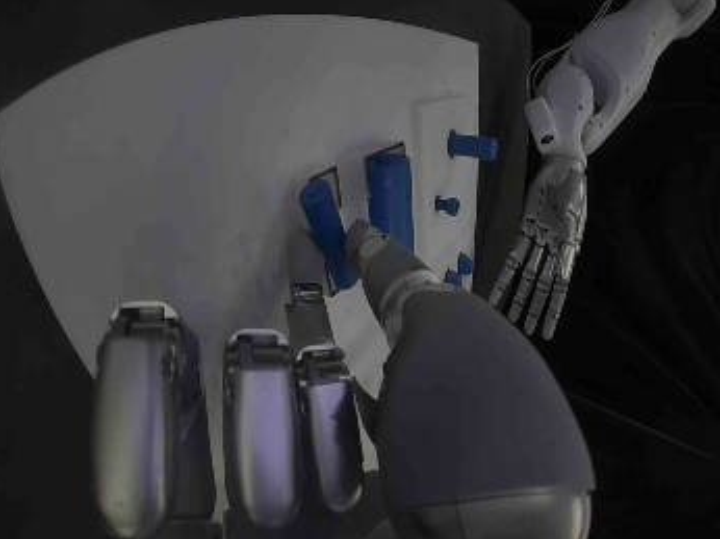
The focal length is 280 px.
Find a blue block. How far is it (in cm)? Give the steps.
Location: (388, 188)
Endpoints: (368, 199), (410, 197)
Apparent size = √((410 − 368)² + (199 − 197)²) = 42 px
True size ≈ 2.5 cm
Distance = focal length × true size ÷ apparent size = 280 × 2.5 ÷ 42 = 16.7 cm
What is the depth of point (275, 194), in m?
0.131
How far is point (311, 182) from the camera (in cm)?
13.1
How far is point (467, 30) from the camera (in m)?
0.243
